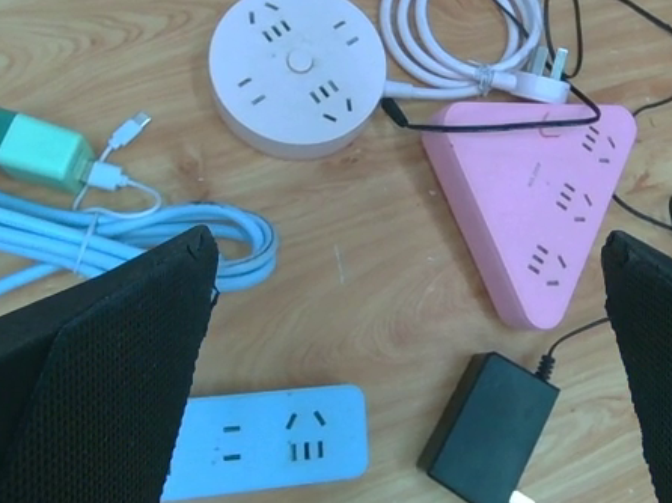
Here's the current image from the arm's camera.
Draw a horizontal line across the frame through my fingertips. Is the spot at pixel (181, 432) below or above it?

below

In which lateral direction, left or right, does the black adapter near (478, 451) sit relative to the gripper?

right

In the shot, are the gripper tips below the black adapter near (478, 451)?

no

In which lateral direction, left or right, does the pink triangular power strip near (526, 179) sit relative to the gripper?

right

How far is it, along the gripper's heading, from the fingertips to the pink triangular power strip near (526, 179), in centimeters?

14.6

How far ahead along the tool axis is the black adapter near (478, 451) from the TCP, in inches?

0.6

